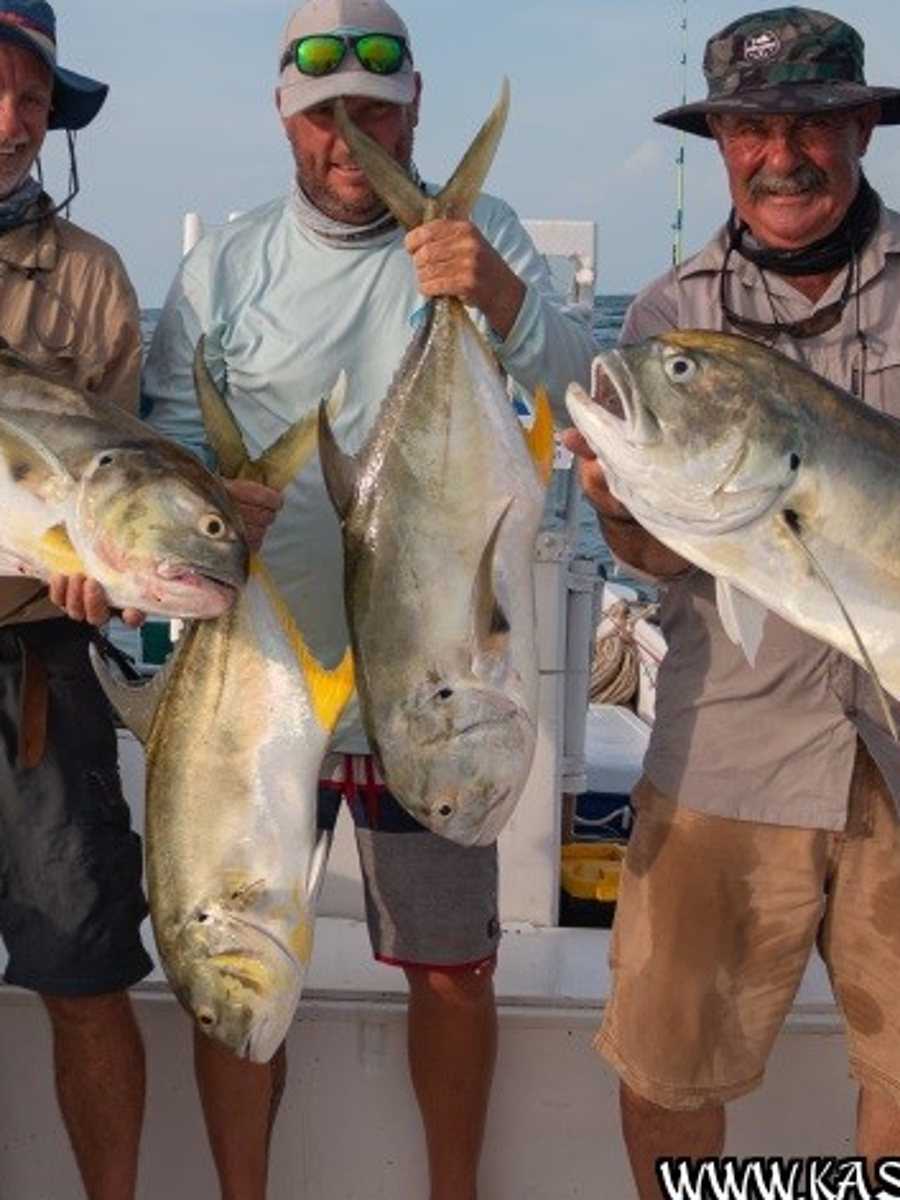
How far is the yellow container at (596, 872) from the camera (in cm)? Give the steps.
Endpoints: (560, 869), (623, 869)
Actual size ≈ 15.7 cm
Apparent size = 623 - 560 = 63 px
Focal length ≈ 1640 px
Distance from the camera = focal length · actual size / apparent size = 1640 · 15.7 / 63 = 408.7 cm
